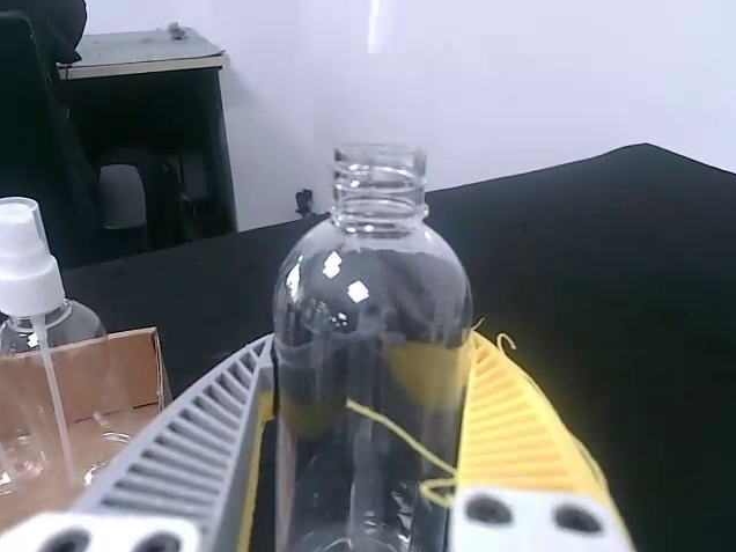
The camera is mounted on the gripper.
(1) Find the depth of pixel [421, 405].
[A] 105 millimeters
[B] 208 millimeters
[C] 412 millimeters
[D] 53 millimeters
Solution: [A] 105 millimeters
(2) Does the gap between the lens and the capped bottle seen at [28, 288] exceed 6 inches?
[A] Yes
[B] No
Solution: [A] Yes
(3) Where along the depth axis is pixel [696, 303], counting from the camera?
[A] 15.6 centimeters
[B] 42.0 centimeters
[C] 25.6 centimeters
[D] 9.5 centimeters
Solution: [B] 42.0 centimeters
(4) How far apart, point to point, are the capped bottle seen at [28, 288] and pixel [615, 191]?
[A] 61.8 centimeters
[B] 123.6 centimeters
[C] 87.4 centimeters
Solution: [A] 61.8 centimeters
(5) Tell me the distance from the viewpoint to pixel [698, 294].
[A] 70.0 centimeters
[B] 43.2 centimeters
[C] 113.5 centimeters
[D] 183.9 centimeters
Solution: [B] 43.2 centimeters
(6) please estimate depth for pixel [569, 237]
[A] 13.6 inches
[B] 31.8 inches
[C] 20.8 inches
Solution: [C] 20.8 inches
